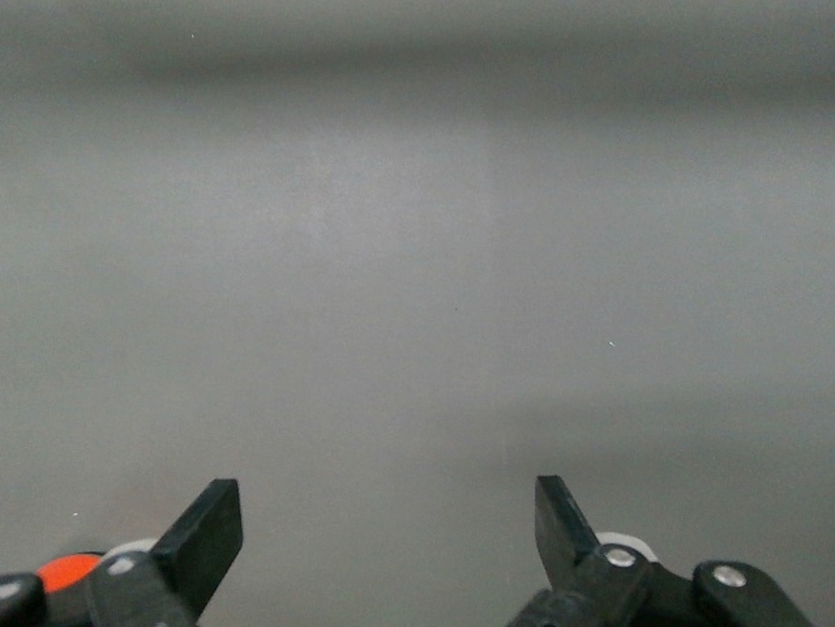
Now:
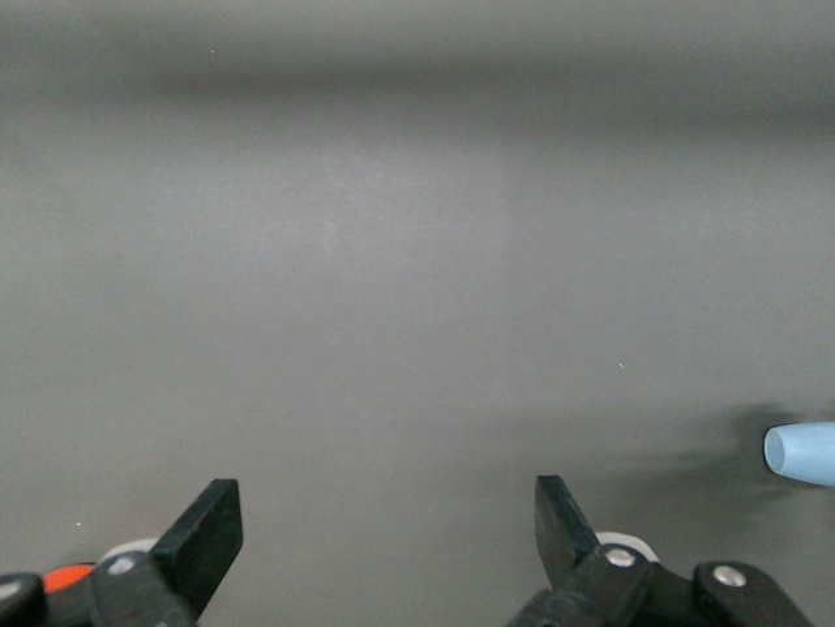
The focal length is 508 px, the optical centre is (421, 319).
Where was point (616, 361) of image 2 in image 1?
[608, 340]
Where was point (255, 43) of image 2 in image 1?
[235, 27]
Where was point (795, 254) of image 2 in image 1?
[789, 227]
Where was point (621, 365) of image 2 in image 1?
[614, 344]
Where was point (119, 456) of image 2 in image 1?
[113, 447]
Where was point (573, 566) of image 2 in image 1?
on the gripper
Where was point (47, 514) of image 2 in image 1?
[44, 506]
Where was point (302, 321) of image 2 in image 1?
[291, 308]
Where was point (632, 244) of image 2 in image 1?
[622, 222]
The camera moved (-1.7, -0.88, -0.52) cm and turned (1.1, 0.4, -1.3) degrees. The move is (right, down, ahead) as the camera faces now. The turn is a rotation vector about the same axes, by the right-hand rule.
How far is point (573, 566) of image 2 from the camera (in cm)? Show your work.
In image 1: it moves with the camera, so can't triangulate
Estimated depth ≈ 11.6 cm
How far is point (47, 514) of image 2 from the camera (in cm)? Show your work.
In image 1: (44, 506)
Lens distortion: small
With the camera's turn undone = (44, 506) rotated by (-1.1, -0.4, 1.3) degrees = (31, 509)
Shift in x = 31 - 47 = -16 px
Pixels from centre = 31 - 421 = -390 px
Depth = (focal length * move right - pixels from centre * move ahead) / shift = (508 * (-1.7) - (-390) * (-0.52)) / (-16) = (-863.6 - 202.8) / (-16) = -1066.4 / (-16) = 66.7 cm
